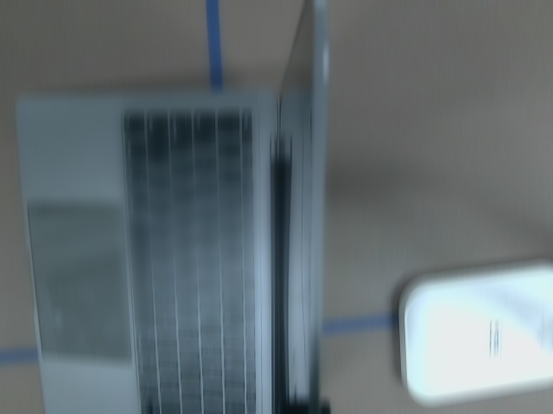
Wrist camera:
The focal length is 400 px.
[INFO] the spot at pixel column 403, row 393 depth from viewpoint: 39.4 centimeters
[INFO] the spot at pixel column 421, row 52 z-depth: 34.1 centimeters
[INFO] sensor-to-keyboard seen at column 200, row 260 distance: 32.5 centimeters
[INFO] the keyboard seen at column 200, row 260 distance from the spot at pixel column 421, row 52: 25.6 centimeters
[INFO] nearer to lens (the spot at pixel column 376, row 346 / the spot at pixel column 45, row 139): The spot at pixel column 45, row 139
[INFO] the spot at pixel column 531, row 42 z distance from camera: 34.8 centimeters
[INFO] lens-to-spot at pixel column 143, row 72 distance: 32.4 centimeters
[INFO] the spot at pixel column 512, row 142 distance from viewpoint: 36.1 centimeters
